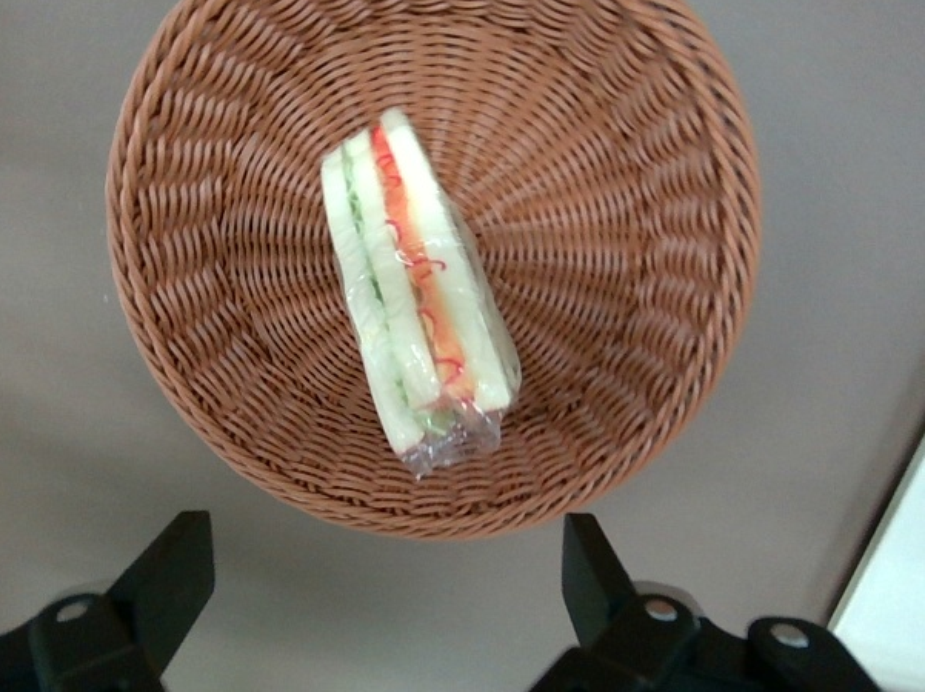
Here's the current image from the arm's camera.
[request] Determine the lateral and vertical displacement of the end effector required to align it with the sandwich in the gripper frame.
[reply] 0.5cm to the right / 4.8cm up
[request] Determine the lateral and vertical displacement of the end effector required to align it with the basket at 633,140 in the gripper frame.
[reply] 10.7cm to the right / 12.1cm up
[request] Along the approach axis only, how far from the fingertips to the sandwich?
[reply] 6.8cm
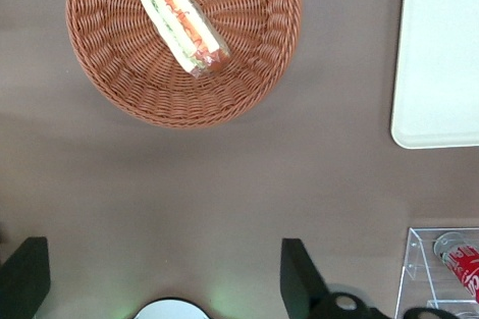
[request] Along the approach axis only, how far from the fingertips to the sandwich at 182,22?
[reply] 30.9cm
